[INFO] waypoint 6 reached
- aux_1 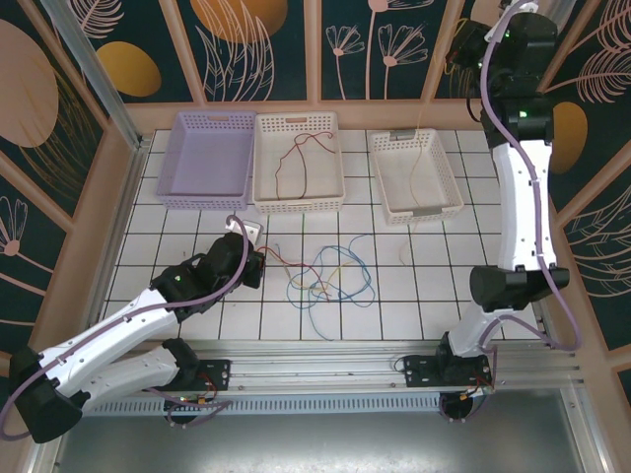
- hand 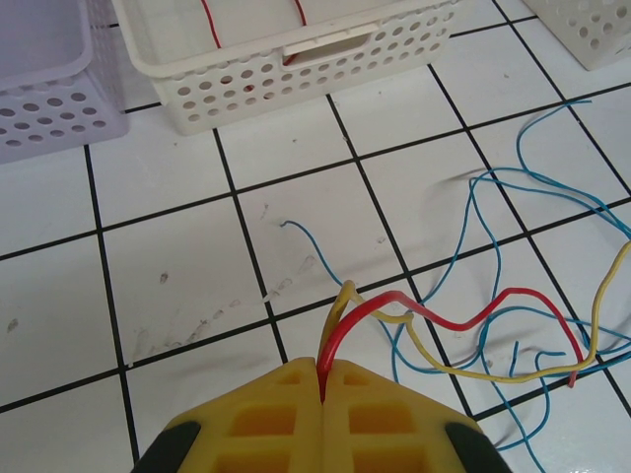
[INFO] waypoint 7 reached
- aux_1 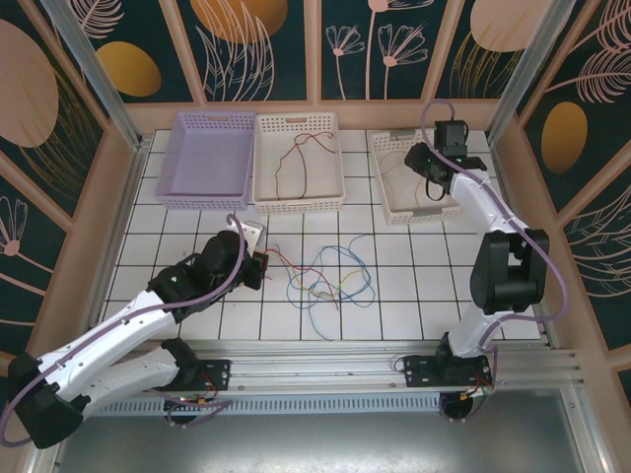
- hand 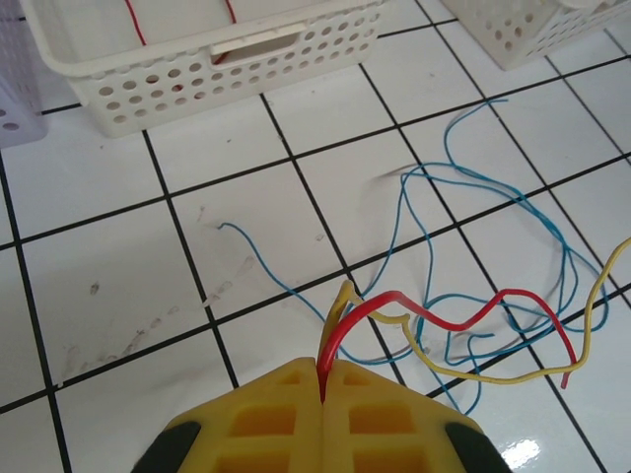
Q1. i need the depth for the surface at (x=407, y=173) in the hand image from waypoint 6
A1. 30.7 centimeters.

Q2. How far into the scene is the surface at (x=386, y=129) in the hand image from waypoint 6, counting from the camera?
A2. 32.1 centimeters.

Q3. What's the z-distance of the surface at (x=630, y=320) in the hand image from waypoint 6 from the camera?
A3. 27.0 centimeters.

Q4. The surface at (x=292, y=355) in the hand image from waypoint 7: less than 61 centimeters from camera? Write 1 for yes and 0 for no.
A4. 1

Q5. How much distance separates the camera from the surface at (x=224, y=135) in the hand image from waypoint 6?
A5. 31.2 centimeters.

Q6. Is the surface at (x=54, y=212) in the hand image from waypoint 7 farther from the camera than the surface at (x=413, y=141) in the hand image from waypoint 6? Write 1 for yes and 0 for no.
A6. 0

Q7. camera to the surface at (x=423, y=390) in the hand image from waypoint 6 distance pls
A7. 24.8 centimeters.

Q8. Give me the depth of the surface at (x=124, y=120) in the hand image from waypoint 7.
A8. 27.9 centimeters.

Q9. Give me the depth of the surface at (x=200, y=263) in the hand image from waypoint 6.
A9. 27.3 centimeters.

